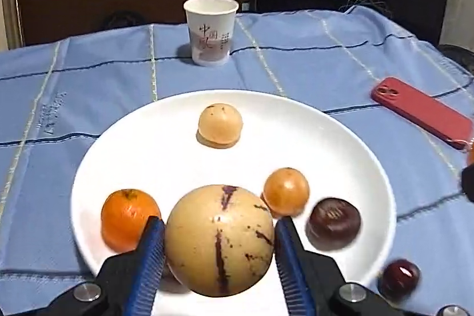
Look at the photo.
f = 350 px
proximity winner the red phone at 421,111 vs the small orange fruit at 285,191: The small orange fruit
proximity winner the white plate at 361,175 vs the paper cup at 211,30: The white plate
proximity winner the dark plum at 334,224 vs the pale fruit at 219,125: The dark plum
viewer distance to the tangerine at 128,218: 23.0 cm
